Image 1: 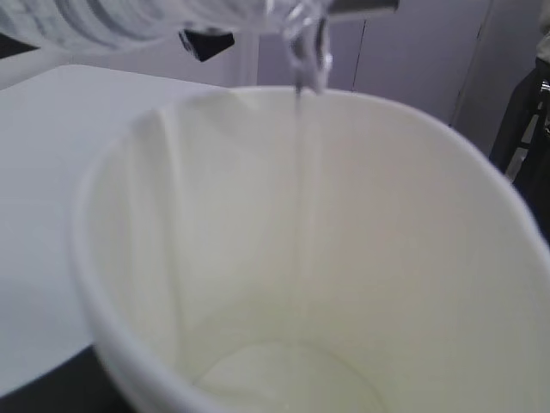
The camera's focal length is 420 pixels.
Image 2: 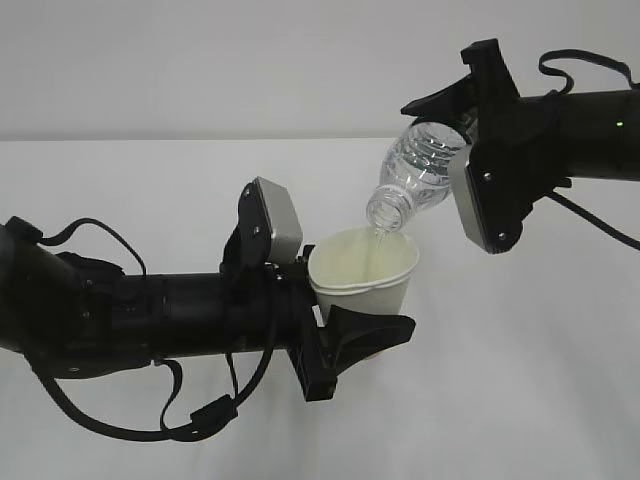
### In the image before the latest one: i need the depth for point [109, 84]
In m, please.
About 0.59m.

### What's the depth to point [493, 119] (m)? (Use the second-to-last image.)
About 1.38m.

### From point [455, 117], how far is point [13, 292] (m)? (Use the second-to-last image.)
About 1.41m.

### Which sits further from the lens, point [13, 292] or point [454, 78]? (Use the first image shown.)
Point [454, 78].

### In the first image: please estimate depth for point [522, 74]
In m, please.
About 1.29m.

